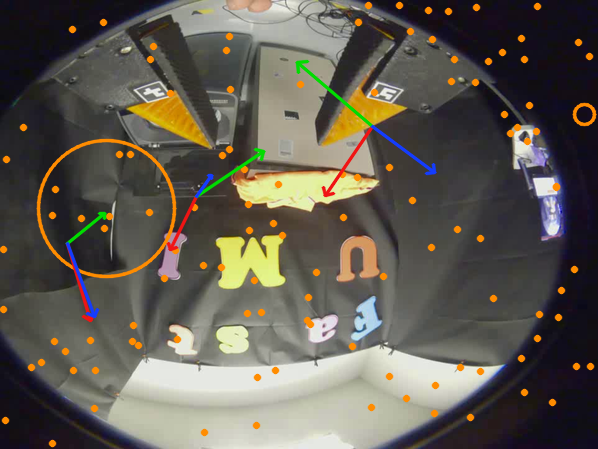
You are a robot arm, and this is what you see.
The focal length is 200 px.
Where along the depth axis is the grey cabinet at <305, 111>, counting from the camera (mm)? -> 511
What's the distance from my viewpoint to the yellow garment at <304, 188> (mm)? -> 558
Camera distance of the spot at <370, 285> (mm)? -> 1195
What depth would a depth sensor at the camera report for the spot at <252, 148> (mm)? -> 439
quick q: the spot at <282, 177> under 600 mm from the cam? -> yes
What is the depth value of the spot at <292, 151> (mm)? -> 468
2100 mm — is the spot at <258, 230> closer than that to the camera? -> yes
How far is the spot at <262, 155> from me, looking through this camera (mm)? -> 442
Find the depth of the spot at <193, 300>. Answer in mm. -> 914
